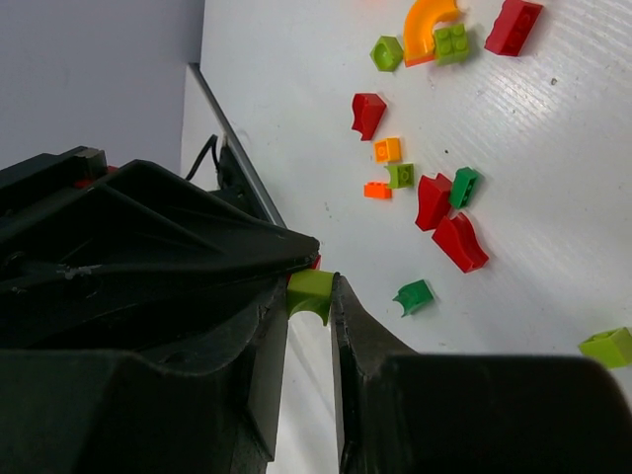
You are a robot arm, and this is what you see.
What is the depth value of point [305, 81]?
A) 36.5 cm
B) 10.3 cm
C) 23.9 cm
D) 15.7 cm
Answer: A) 36.5 cm
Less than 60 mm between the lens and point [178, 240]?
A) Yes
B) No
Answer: B) No
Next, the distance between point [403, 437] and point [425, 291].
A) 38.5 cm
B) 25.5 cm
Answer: B) 25.5 cm
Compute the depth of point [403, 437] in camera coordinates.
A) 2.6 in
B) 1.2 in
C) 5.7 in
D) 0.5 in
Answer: B) 1.2 in
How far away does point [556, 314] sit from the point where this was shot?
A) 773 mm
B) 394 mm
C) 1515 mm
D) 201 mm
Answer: D) 201 mm
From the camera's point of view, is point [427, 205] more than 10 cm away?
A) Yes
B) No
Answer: A) Yes
